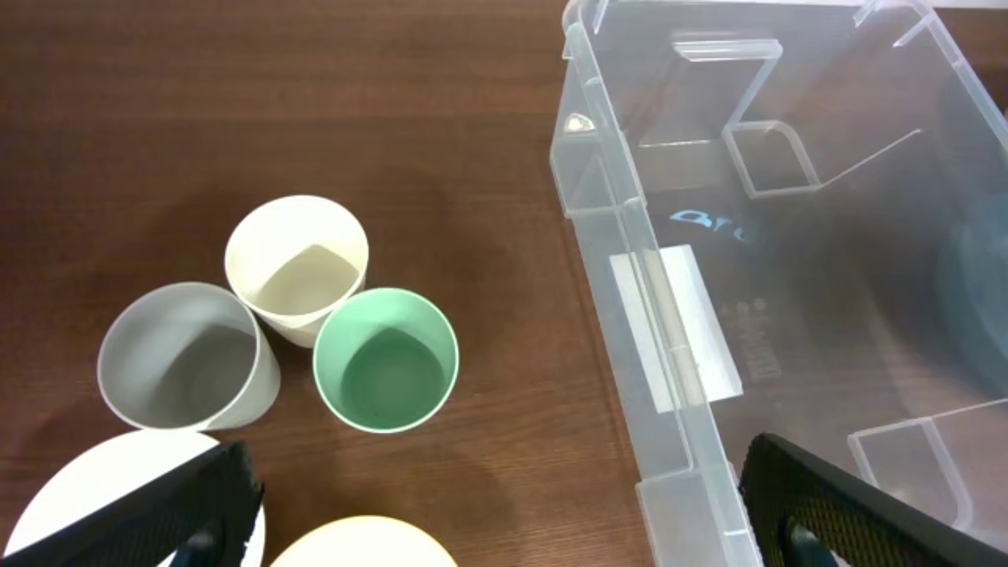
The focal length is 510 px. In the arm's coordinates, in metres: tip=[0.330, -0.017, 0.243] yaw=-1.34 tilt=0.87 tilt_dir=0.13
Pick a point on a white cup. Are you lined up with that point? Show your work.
White cup: pixel (295, 254)
Spot straight below the gripper: (452, 493)
Gap right in the image ≈ -0.112 m
Gap up in the image ≈ 0.145 m
Image right, in the arm's axes = (cos(yaw), sin(yaw)) = (cos(-1.34), sin(-1.34)) = (0.229, -0.973)
Image up, in the arm's axes = (-sin(yaw), cos(yaw)) = (0.973, 0.229)
Move = gap right · image right + gap up · image up = -0.112 · (0.229, -0.973) + 0.145 · (0.973, 0.229) = (0.115, 0.142) m
Goal = tip + move = (0.330, -0.017) + (0.115, 0.142) = (0.445, 0.125) m
Length of the move = √(0.115² + 0.142²) = 0.183 m
Lined up (within 0.02 m)? 0.183 ≥ 0.02, so no
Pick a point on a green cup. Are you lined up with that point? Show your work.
Green cup: pixel (386, 345)
Spot straight below the gripper: (452, 493)
Gap right in the image ≈ -0.049 m
Gap up in the image ≈ 0.092 m
Image right, in the arm's axes = (cos(yaw), sin(yaw)) = (cos(-1.34), sin(-1.34)) = (0.229, -0.973)
Image up, in the arm's axes = (-sin(yaw), cos(yaw)) = (0.973, 0.229)
Move = gap right · image right + gap up · image up = -0.049 · (0.229, -0.973) + 0.092 · (0.973, 0.229) = (0.078, 0.069) m
Goal = tip + move = (0.330, -0.017) + (0.078, 0.069) = (0.408, 0.052) m
Length of the move = √(0.078² + 0.069²) = 0.104 m
Lined up (within 0.02 m)? 0.104 ≥ 0.02, so no
